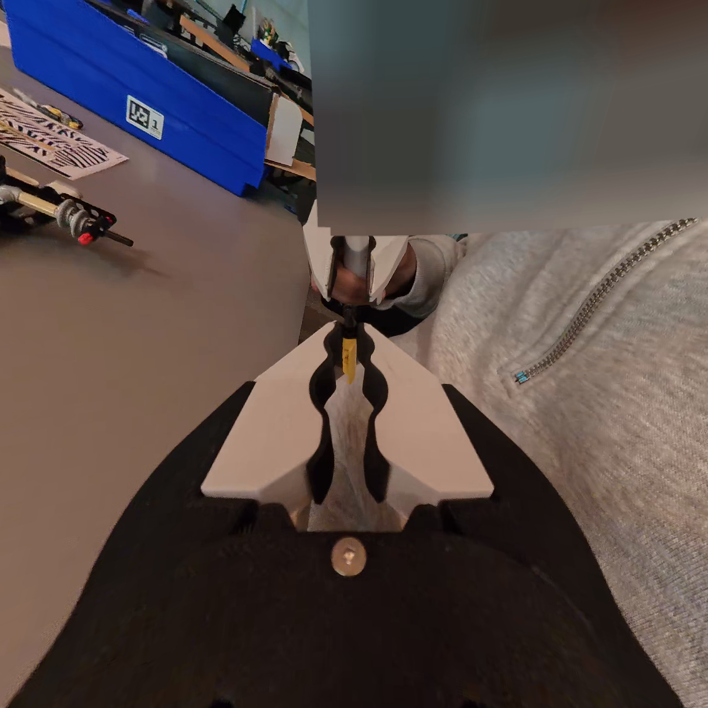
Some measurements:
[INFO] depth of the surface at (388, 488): 7.2 centimeters
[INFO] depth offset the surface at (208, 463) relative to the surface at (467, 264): -18.8 centimeters
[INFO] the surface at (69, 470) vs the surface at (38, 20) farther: The surface at (38, 20)
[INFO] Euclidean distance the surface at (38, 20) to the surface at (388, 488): 57.8 centimeters
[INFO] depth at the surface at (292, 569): 4.9 centimeters
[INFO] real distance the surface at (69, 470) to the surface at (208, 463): 11.6 centimeters
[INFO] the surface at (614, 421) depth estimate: 11.9 centimeters
